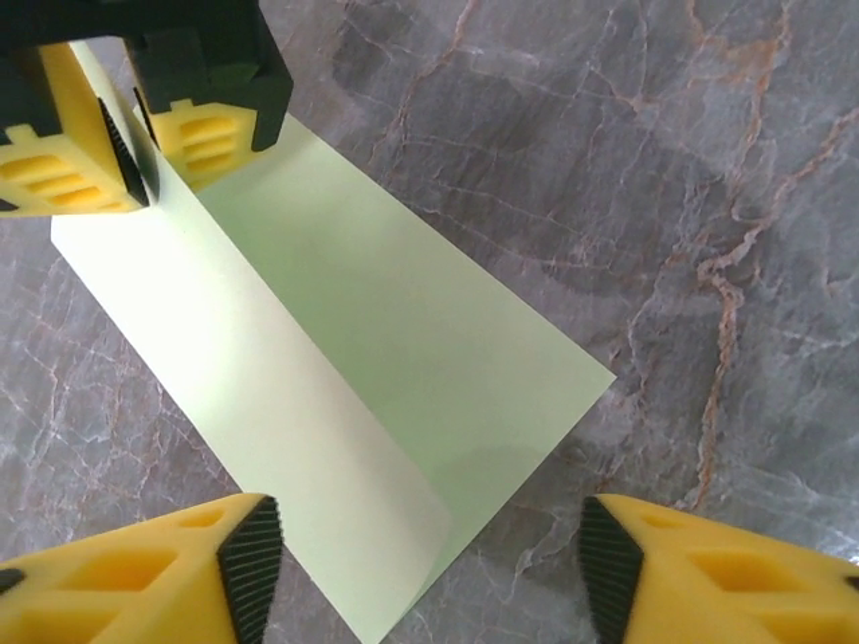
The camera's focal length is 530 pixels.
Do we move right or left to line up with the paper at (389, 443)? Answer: Should be left.
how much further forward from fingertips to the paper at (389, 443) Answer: 4.3 cm in the pointing direction.
